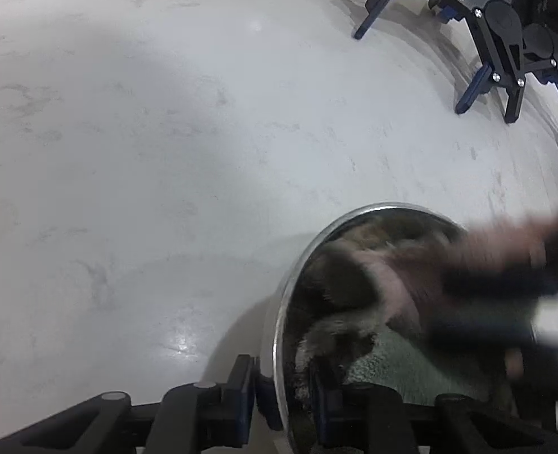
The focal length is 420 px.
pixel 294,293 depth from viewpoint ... 5.4 inches
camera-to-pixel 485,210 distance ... 11.4 inches
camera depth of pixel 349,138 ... 10.4 inches
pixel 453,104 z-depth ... 13.5 inches
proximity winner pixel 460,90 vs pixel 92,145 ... Pixel 92,145
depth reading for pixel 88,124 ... 7.8 inches
